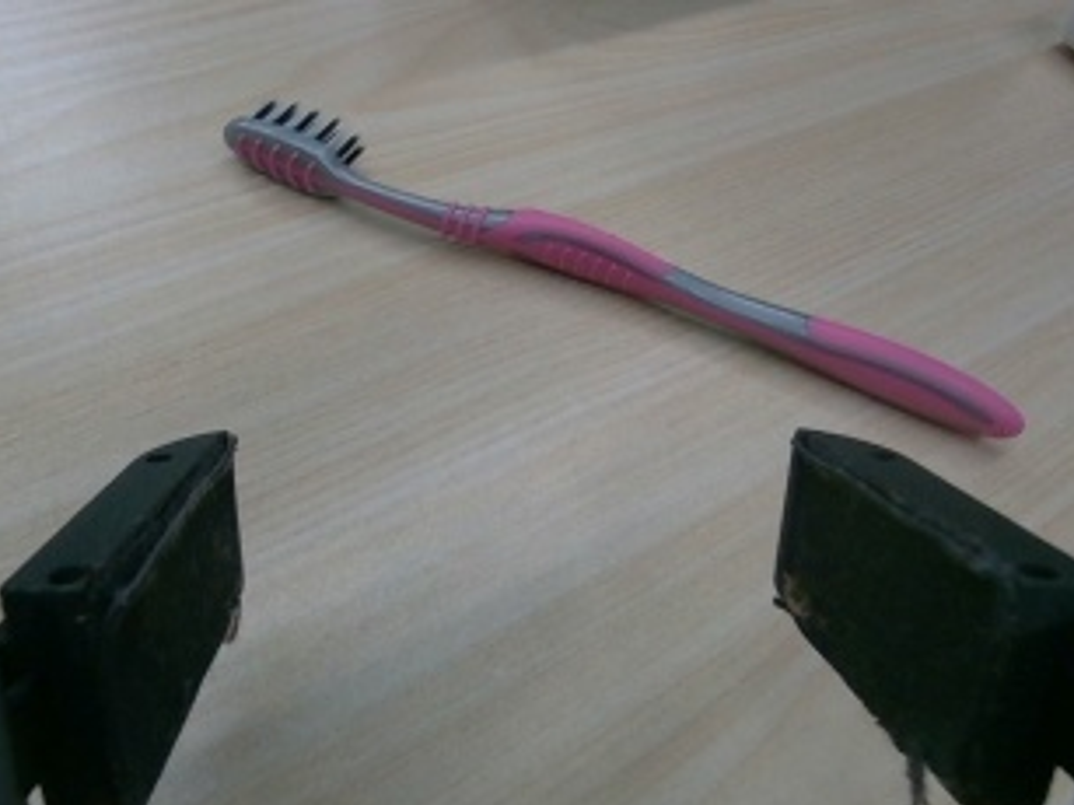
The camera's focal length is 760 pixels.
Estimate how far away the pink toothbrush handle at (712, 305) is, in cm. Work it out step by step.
True span ≈ 13.0 cm
Edge pixels: (456, 207), (1022, 423)
Span in pixels = √((1022 − 456)² + (423 − 207)²) = 606 px
Depth = focal length × true span / span in pixels = 760 × 13.0 / 606 = 16.3 cm
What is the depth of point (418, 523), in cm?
14.0
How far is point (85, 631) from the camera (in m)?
0.06
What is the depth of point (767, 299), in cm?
18.2
